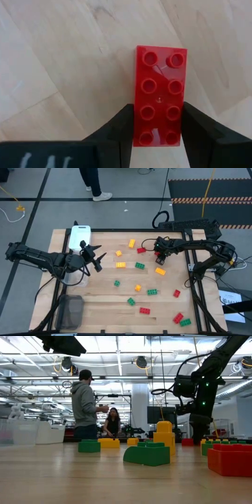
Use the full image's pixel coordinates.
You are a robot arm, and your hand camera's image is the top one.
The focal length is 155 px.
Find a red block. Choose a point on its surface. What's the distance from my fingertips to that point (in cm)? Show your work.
Where the fingertips would meet: at (153, 109), depth ≈ 10.9 cm
Red block: at (159, 96), depth ≈ 9.0 cm
Forward = object depth − fingertip depth = 9.0 − 10.9 = -1.9 cm
Right of the fingertips ≈ 0.1 cm
Down from the fingertips ≈ -1.1 cm
Straight-line distance = √(forward² + right² + down²) = √((-1.9)² + 0.1² + (-1.1)²) = 2.2 cm
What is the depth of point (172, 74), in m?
0.089
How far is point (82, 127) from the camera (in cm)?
9.9
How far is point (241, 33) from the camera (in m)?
0.103
